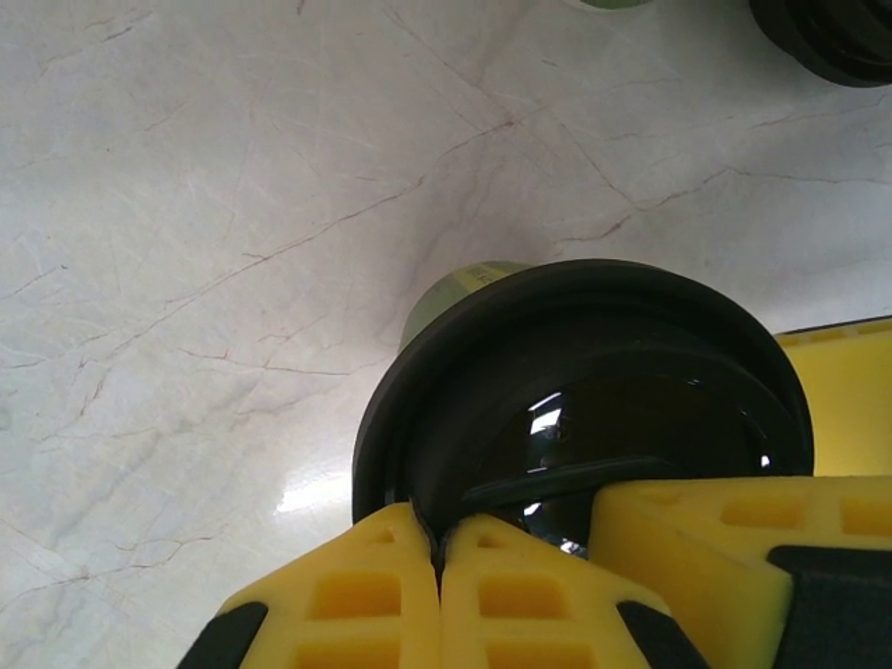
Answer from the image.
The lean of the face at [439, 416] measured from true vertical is 13°.
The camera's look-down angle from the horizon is 74°.
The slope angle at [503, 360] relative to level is 76°.
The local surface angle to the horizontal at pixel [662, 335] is 77°.
